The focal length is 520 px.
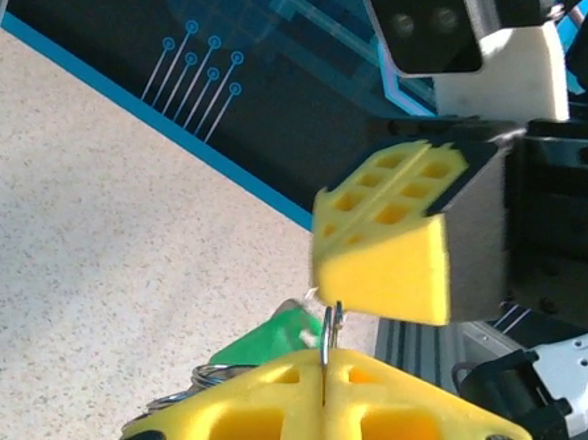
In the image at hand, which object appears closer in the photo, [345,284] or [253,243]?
[345,284]

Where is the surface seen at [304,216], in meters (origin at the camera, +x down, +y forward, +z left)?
(-0.006, 0.753, -0.016)

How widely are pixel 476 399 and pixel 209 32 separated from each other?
0.544 metres

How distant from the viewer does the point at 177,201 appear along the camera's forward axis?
605mm

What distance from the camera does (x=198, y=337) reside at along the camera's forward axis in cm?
47.6

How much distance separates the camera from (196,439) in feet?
0.214

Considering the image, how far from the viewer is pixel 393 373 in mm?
81

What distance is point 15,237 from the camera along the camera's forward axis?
451 mm

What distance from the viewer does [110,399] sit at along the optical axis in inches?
15.38

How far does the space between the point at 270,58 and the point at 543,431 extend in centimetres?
52.4

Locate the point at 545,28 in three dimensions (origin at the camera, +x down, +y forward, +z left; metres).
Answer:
(-0.064, 0.164, -0.084)

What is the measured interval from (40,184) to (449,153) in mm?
458

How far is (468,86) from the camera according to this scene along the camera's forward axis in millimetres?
198

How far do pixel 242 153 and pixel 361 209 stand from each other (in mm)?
607

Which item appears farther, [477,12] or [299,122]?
[299,122]

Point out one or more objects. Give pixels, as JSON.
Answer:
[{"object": "key", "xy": [267, 345]}]

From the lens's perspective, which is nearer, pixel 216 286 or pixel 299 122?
pixel 216 286

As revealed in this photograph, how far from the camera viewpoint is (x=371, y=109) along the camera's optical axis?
2.225 ft
